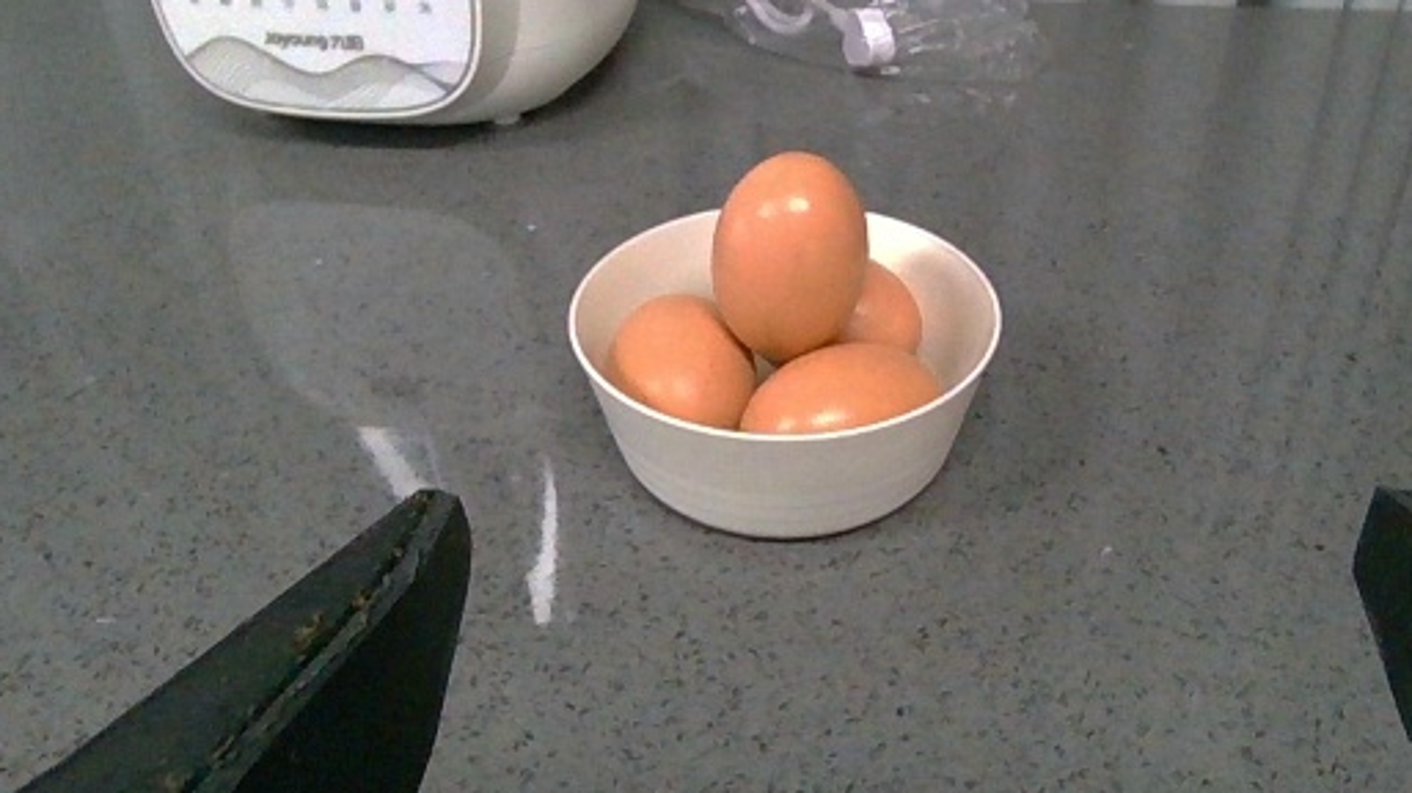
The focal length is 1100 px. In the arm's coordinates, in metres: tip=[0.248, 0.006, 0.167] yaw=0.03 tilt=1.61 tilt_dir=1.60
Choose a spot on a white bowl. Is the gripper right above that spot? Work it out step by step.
White bowl: at (788, 477)
Spot straight below the gripper: below the image
Error right in the image ≈ -0.013 m
Error up in the image ≈ 0.135 m
Image right, in the arm's axes = (cos(yaw), sin(yaw)) = (cos(0.03), sin(0.03)) = (1.000, 0.030)
Image up, in the arm's axes = (-sin(yaw), cos(yaw)) = (-0.030, 1.000)
Move = error right * image right + error up * image up = -0.013 * (1.000, 0.030) + 0.135 * (-0.030, 1.000) = (-0.017, 0.135) m
Goal = tip + move = (0.248, 0.006) + (-0.017, 0.135) = (0.231, 0.141) m
Length of the move = sqrt((-0.017)^2 + 0.135^2) = 0.136 m
Lined up (within 0.02 m)? 0.136 >= 0.02, so no
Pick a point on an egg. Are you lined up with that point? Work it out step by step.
Egg: at (794, 251)
Spot straight below the gripper: below the image
Error right in the image ≈ -0.011 m
Error up in the image ≈ 0.176 m
Image right, in the arm's axes = (cos(yaw), sin(yaw)) = (cos(0.03), sin(0.03)) = (1.000, 0.030)
Image up, in the arm's axes = (-sin(yaw), cos(yaw)) = (-0.030, 1.000)
Move = error right * image right + error up * image up = -0.011 * (1.000, 0.030) + 0.176 * (-0.030, 1.000) = (-0.016, 0.176) m
Goal = tip + move = (0.248, 0.006) + (-0.016, 0.176) = (0.232, 0.182) m
Length of the move = sqrt((-0.016)^2 + 0.176^2) = 0.177 m
Lined up (within 0.02 m)? 0.177 >= 0.02, so no
